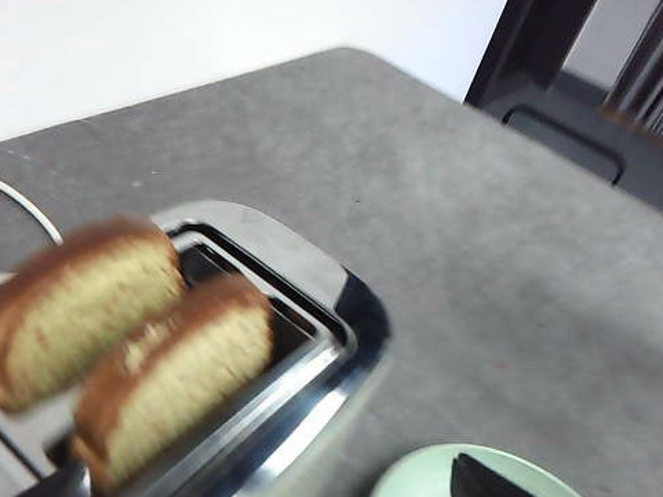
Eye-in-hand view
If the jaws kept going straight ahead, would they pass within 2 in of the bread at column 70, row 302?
No.
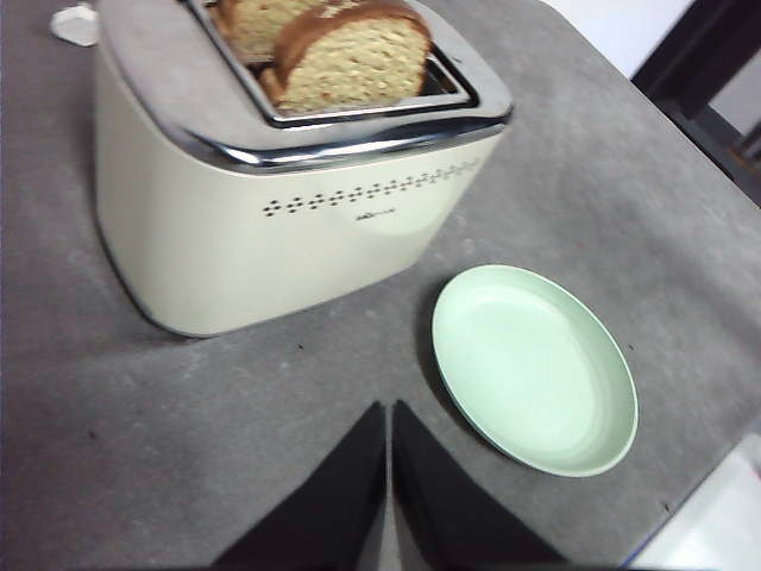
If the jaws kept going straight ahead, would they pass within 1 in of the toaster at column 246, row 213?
No.
